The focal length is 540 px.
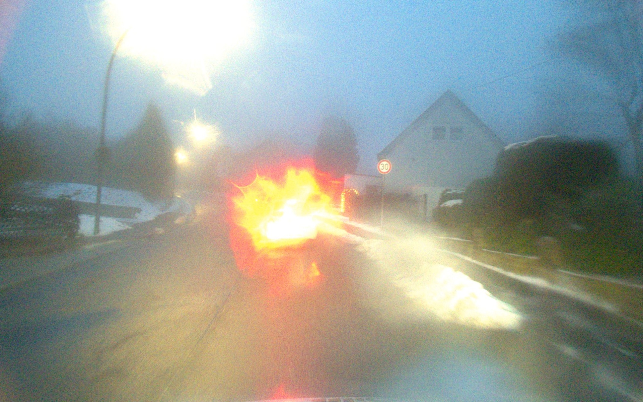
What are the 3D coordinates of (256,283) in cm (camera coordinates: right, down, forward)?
(-125, 145, 966)

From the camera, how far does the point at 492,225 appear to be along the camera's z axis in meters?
11.8

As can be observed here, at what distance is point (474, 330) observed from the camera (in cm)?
662

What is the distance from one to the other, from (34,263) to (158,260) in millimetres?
2647

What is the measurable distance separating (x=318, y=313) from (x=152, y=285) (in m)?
3.57

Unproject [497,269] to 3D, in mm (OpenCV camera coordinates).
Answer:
(3571, 1424, 11311)

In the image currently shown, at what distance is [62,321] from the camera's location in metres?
6.78

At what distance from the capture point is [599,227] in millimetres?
7730

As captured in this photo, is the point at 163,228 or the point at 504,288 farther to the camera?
the point at 163,228

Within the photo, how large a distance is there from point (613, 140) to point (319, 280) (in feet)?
19.2

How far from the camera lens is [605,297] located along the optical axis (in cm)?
763

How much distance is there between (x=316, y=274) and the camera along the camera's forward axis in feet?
35.7

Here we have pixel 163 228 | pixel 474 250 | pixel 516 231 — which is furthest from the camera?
pixel 163 228

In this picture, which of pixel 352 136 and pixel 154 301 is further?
pixel 352 136

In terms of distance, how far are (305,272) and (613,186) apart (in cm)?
587

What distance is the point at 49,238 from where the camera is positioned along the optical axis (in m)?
15.7

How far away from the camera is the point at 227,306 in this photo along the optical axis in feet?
25.0

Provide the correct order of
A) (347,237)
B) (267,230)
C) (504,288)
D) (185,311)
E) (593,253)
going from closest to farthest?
1. (185,311)
2. (593,253)
3. (504,288)
4. (267,230)
5. (347,237)

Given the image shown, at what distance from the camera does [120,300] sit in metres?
8.02

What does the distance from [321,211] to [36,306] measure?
9421mm

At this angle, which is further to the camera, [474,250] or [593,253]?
[474,250]

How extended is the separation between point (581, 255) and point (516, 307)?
7.23ft

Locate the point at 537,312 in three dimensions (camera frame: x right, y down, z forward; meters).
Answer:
(2.64, 1.37, 6.77)
